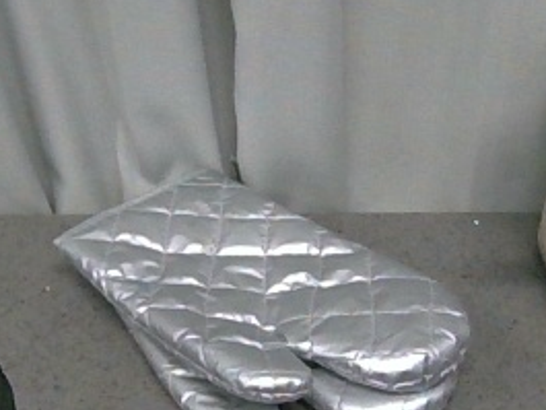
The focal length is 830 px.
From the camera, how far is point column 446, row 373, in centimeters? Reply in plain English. The camera is separated from point column 446, row 373 by 47.4cm.
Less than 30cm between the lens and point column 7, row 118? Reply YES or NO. NO
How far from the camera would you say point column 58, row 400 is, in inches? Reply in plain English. From the lens, point column 58, row 400 is about 19.4in away.
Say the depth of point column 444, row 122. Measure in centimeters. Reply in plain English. The estimated depth of point column 444, row 122 from the camera is 65.5cm.
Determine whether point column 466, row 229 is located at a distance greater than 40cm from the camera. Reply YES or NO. YES
